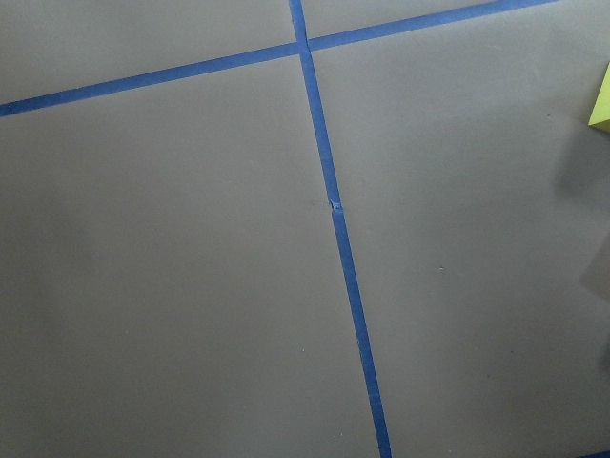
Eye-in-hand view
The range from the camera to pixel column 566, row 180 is 37.2cm.
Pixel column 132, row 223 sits 37.2cm from the camera.
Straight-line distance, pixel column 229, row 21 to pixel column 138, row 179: 15.0cm.
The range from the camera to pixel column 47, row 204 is 37.0cm.
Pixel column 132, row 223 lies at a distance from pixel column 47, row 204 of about 7.2cm.
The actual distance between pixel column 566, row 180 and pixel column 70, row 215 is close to 41.8cm.
